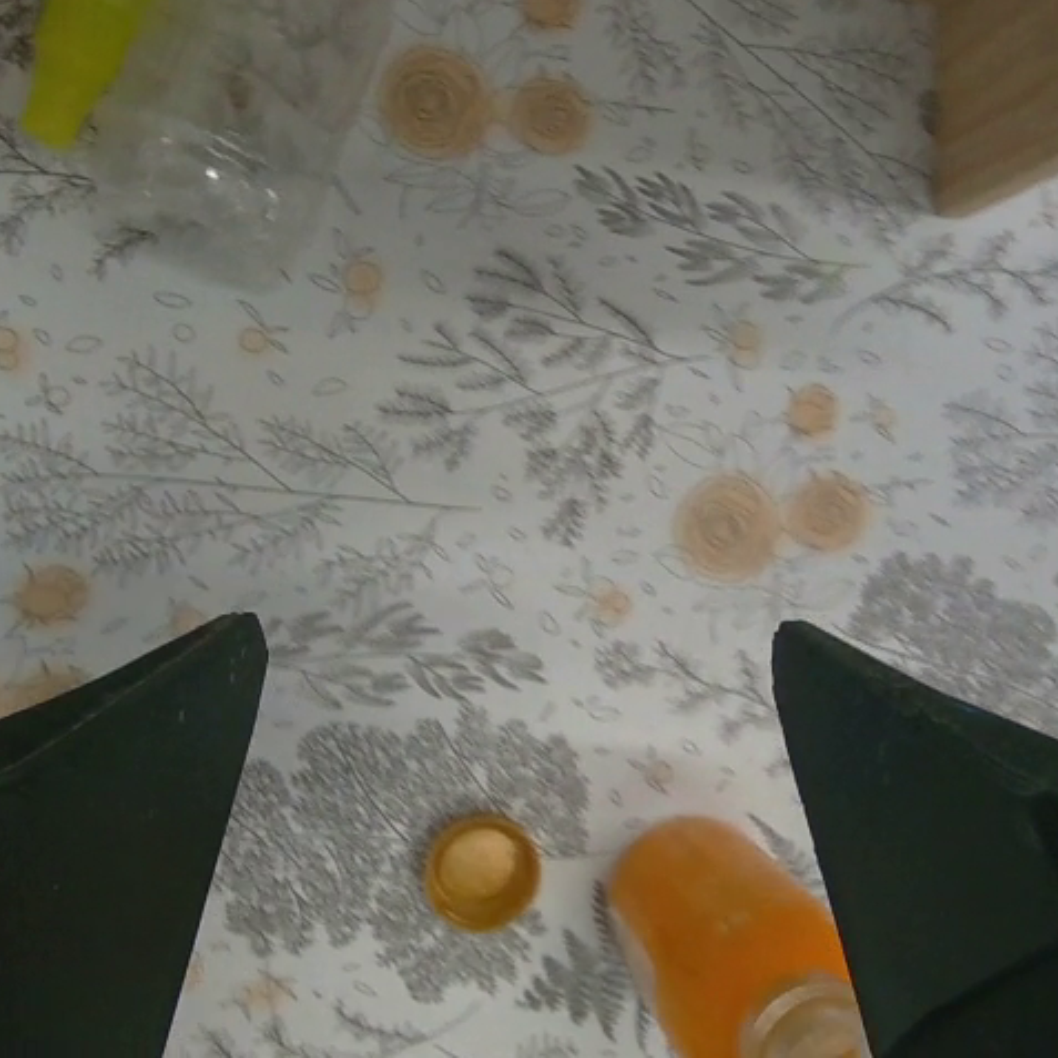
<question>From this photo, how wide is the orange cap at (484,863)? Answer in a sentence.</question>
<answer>I'd say 0.040 m.</answer>
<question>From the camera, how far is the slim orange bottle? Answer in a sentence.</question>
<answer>It's roughly 0.239 m from the lens.</answer>
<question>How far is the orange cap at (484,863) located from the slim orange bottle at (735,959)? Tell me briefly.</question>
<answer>Somewhere around 0.100 m.</answer>
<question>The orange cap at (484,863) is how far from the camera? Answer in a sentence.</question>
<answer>I'd estimate 0.308 m.</answer>
